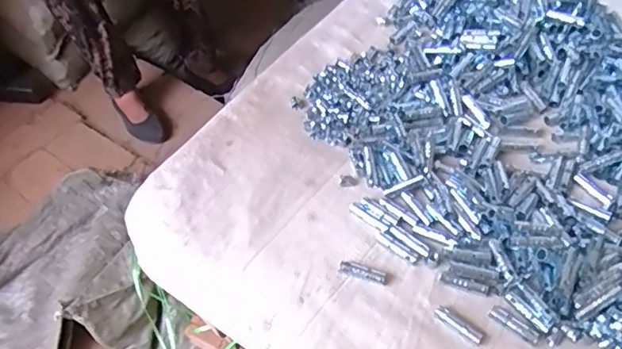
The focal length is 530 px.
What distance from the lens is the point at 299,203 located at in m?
0.519

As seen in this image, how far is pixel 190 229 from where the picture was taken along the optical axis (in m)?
0.509

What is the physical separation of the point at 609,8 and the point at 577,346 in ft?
1.225

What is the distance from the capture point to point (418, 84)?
0.581 metres

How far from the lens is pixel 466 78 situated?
58.0cm

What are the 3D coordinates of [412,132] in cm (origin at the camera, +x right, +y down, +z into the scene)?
(10.4, -4.3, 54.0)

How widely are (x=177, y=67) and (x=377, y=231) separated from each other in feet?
4.054

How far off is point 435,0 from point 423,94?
5.87 inches

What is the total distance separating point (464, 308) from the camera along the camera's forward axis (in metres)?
0.452

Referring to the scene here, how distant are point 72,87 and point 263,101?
3.219 feet

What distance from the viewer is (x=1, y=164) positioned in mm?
1184

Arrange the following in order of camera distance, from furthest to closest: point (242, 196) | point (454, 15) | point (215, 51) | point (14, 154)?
point (215, 51), point (14, 154), point (454, 15), point (242, 196)

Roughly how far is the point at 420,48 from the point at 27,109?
104.8cm

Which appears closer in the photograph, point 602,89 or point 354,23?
point 602,89

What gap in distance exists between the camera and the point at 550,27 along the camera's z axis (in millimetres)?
585

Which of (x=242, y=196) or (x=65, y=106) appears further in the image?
(x=65, y=106)

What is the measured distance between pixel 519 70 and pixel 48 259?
0.902 metres

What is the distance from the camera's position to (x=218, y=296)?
1.596 ft

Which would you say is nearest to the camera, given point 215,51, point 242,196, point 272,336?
point 272,336

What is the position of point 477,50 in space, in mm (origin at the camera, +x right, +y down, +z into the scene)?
(186, -139, 591)

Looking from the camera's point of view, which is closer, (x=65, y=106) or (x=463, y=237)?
(x=463, y=237)

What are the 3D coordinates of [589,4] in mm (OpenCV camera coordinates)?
(307, -188, 582)

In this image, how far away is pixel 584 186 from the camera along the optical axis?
507 mm
